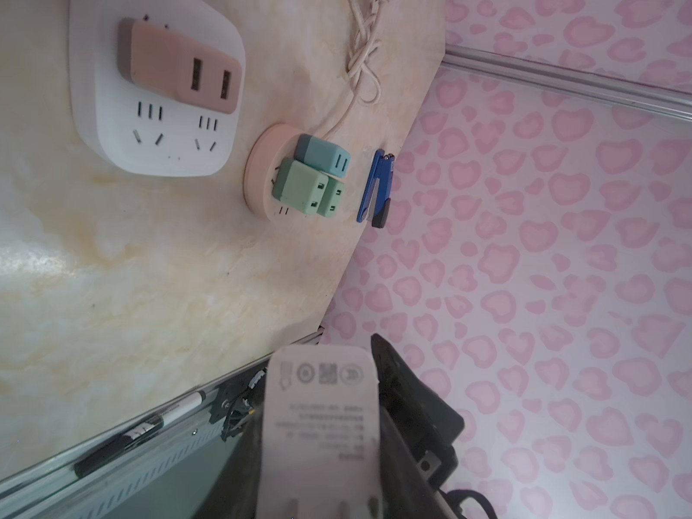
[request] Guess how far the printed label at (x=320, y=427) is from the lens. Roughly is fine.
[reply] Approximately 8 centimeters.
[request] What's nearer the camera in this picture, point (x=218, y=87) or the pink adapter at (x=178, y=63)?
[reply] The pink adapter at (x=178, y=63).
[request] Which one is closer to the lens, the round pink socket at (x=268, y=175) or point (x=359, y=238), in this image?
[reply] The round pink socket at (x=268, y=175).
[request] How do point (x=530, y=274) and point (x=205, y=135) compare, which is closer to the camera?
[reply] Point (x=205, y=135).
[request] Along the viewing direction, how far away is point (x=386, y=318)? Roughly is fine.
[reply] Approximately 79 centimeters.
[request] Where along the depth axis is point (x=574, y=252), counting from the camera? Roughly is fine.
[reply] Approximately 68 centimeters.
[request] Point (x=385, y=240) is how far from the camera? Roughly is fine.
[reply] Approximately 80 centimeters.
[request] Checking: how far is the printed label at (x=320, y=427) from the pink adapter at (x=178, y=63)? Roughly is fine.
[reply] Approximately 15 centimeters.
